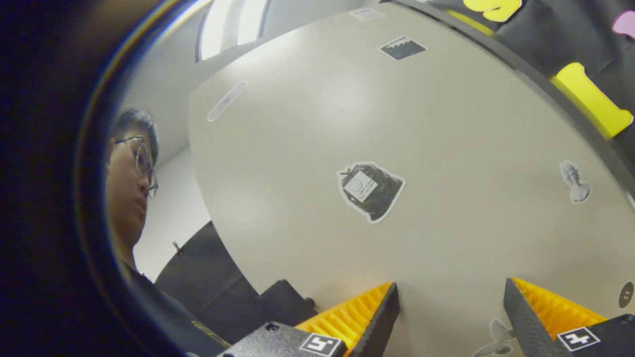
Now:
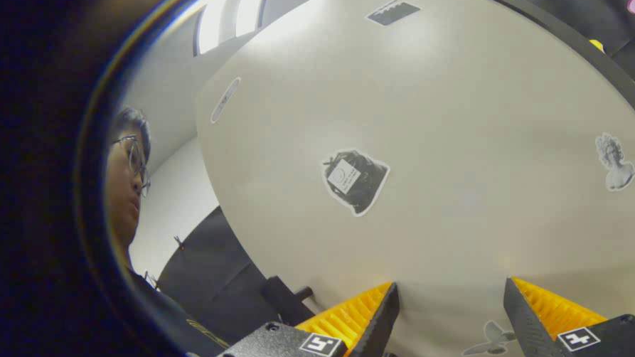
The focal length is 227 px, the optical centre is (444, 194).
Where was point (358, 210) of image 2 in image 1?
[373, 217]
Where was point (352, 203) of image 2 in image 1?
[368, 210]
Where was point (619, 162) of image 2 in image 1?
[578, 182]
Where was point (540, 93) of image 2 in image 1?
[519, 129]
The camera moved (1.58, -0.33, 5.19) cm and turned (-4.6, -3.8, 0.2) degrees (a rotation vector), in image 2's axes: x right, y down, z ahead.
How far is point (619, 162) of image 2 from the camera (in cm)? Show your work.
Match in image 1: (578, 182)
Lens distortion: too large to triangulate
Depth by eye ≈ 13.4 cm
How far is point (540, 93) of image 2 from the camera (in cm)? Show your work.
Match in image 1: (519, 129)
Lens distortion: too large to triangulate
Depth by eye ≈ 14.2 cm
